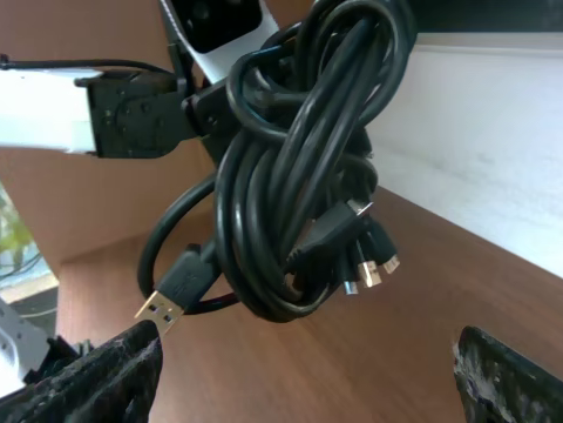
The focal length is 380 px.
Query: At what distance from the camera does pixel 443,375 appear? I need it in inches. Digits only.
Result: 20.1
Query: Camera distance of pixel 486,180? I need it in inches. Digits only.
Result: 28.3
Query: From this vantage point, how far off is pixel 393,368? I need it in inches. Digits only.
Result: 21.0
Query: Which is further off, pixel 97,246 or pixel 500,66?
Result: pixel 97,246
